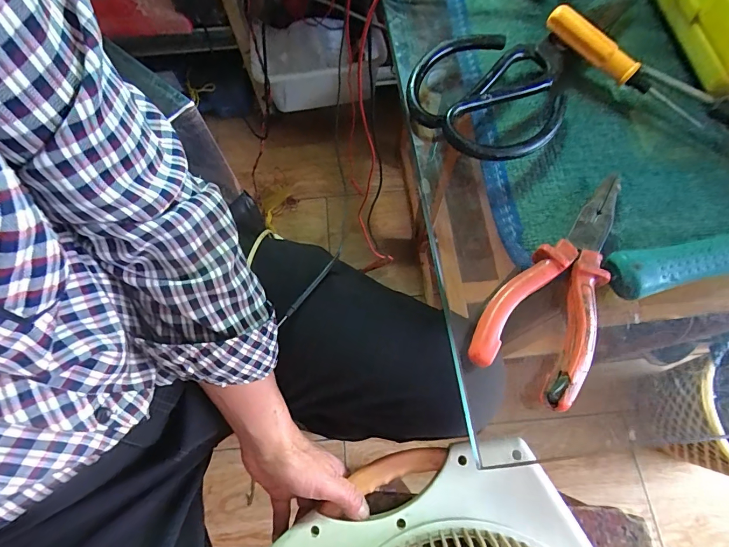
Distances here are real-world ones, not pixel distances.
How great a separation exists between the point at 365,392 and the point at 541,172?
0.789 ft

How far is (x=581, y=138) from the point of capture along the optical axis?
24.1cm

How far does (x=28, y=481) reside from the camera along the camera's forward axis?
0.22m

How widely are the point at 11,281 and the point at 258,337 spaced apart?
168mm

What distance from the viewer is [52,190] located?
0.21 metres

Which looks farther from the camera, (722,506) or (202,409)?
(722,506)

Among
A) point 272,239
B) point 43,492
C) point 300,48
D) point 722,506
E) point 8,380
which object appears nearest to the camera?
point 8,380

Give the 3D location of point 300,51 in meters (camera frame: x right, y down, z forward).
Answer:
(-0.107, -0.373, 0.637)

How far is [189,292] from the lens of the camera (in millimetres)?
287

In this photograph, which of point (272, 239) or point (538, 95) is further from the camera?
point (272, 239)

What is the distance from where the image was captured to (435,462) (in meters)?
0.40

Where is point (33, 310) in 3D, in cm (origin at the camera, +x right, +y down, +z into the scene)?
(-16.6, 1.9, 19.0)

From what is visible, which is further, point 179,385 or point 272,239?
point 272,239

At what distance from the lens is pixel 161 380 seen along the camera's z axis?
33.5cm

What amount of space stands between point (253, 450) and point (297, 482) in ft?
0.17

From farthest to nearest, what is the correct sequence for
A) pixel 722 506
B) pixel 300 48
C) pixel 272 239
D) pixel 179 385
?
pixel 722 506
pixel 300 48
pixel 272 239
pixel 179 385

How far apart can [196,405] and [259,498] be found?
0.46 metres

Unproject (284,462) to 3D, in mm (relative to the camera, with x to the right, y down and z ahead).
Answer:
(-76, 179, 357)

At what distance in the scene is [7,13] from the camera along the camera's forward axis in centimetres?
16.1

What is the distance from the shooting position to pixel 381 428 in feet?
1.34

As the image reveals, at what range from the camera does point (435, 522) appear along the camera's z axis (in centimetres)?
35.9

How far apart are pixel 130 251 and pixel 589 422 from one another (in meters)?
0.85

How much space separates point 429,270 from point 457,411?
1.526 feet
